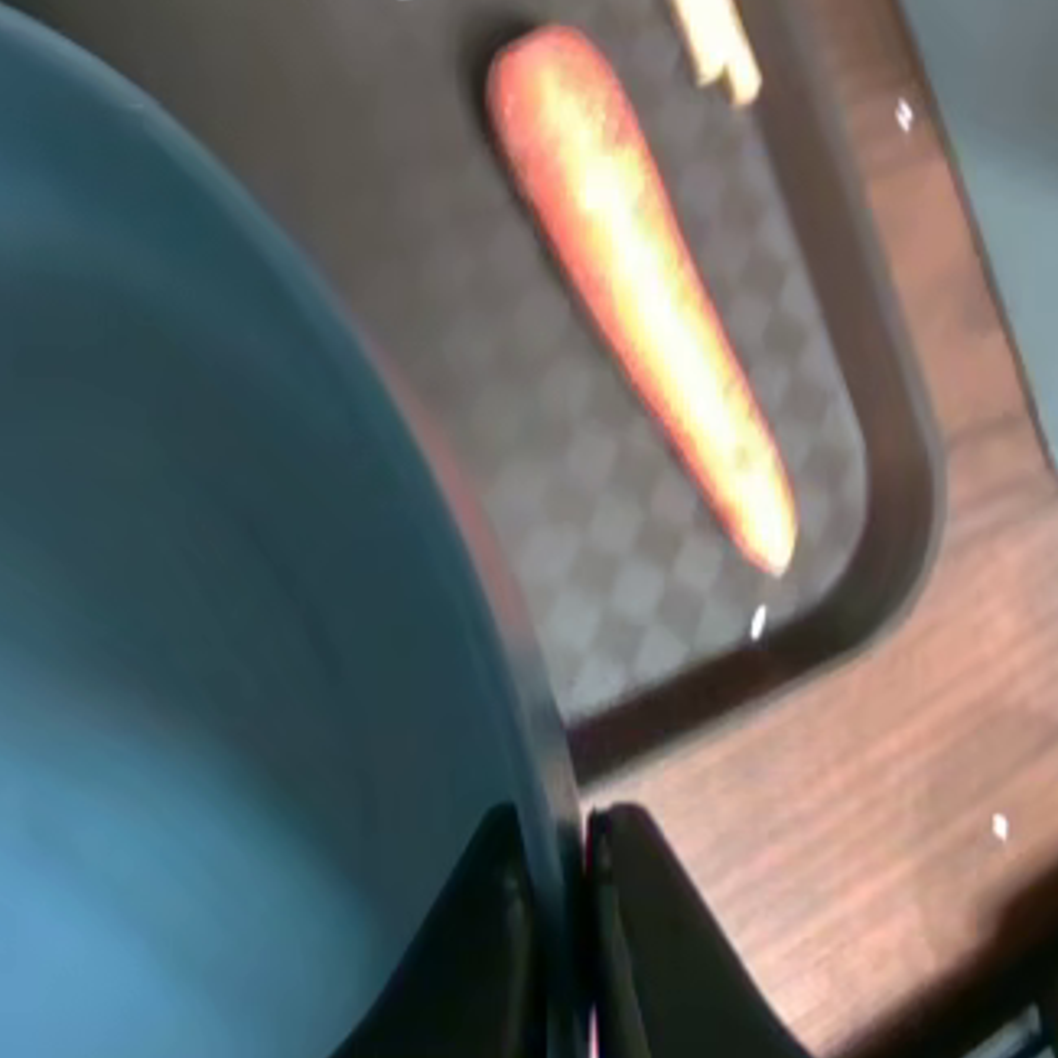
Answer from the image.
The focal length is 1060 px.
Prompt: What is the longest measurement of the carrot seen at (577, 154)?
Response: roughly 13 centimetres

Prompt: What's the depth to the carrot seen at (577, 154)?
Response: roughly 23 centimetres

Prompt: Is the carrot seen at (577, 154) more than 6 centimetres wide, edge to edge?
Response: no

